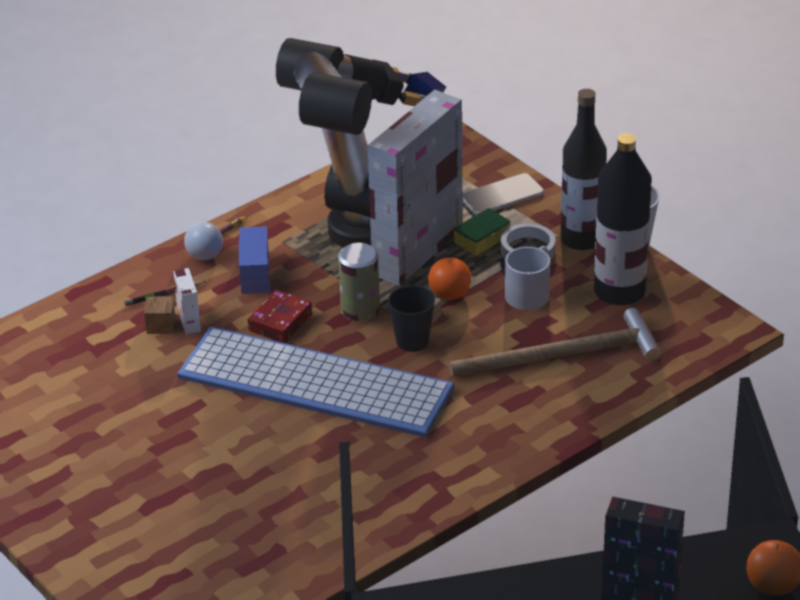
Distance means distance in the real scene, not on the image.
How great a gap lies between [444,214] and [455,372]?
36.8 centimetres

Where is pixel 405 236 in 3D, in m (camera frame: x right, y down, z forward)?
(0.009, -0.108, 3.919)

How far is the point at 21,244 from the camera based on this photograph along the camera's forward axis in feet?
17.14

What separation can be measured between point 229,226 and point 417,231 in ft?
1.19

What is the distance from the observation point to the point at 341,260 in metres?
3.83

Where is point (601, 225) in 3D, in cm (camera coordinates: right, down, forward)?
(33.4, -12.3, 383.2)

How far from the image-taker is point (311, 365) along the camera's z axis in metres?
3.78

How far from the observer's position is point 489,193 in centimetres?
415.6

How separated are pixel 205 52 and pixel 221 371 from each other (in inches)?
87.20

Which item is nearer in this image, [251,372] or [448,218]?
[251,372]

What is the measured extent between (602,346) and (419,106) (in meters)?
0.51

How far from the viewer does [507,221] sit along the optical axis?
13.271ft

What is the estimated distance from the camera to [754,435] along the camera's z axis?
3.20 meters

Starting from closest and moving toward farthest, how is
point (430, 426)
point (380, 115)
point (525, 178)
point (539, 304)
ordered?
point (430, 426), point (539, 304), point (525, 178), point (380, 115)

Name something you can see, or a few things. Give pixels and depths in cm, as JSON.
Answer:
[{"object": "sponge", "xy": [481, 231], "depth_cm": 402.4}, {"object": "ball", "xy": [203, 241], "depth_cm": 398.9}]

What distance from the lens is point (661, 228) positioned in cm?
521.8

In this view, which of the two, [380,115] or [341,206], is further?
[380,115]

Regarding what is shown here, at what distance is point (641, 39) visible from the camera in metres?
5.85
